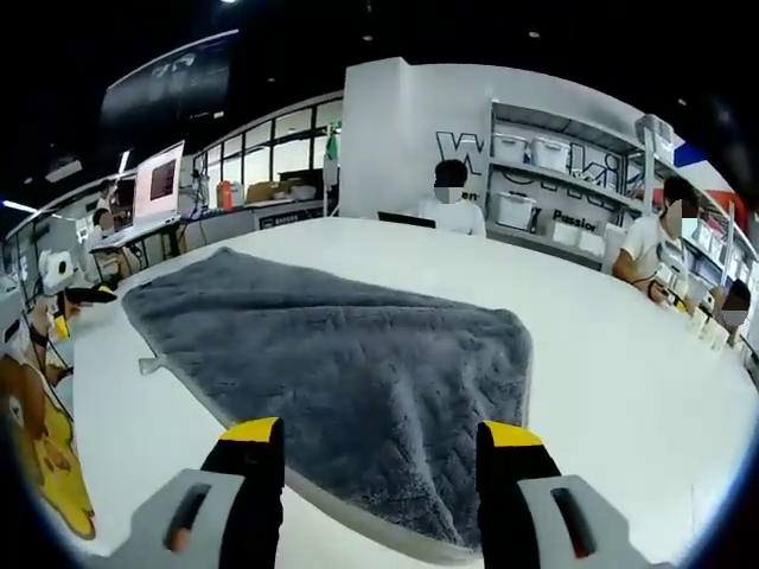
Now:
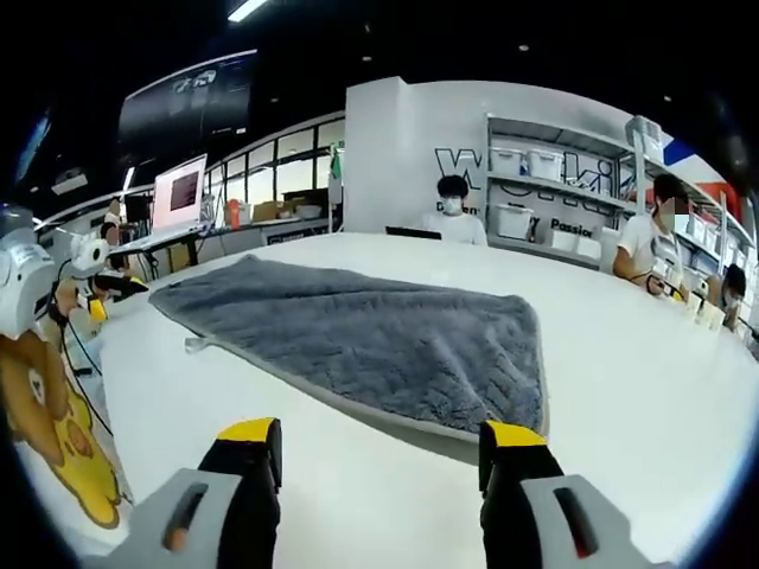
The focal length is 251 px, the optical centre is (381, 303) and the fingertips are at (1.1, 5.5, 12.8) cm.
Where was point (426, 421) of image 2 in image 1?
[356, 507]
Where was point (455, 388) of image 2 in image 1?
[399, 467]
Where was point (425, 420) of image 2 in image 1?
[354, 506]
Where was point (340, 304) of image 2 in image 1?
[298, 321]
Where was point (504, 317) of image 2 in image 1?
[491, 342]
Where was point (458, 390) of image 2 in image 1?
[401, 472]
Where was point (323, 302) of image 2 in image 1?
[278, 319]
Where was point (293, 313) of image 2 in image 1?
[247, 331]
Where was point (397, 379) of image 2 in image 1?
[338, 441]
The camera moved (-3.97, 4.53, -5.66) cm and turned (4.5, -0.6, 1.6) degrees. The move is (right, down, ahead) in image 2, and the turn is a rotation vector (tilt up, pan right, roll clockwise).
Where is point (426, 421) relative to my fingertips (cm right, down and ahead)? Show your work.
In image 1: (356, 507)
Lens distortion: too large to triangulate
Estimated depth ≈ 15.8 cm
Right of the camera ≈ 3.1 cm
Down from the camera ≈ 8.1 cm
Offset = (right, down, depth) − fingertips = (3.1, 8.1, 15.8) − (1.1, 5.5, 12.8) = (2.0, 2.6, 3.0) cm
Would closing now pinch that exact spot? no
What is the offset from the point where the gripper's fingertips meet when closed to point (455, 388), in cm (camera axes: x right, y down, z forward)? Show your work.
In image 1: (399, 467)
Lens distortion: too large to triangulate
Estimated depth ≈ 18.3 cm
Right of the camera ≈ 5.8 cm
Down from the camera ≈ 6.6 cm
Offset = (right, down, depth) − fingertips = (5.8, 6.6, 18.3) − (1.1, 5.5, 12.8) = (4.7, 1.1, 5.5) cm
Would closing now pinch that exact spot? no
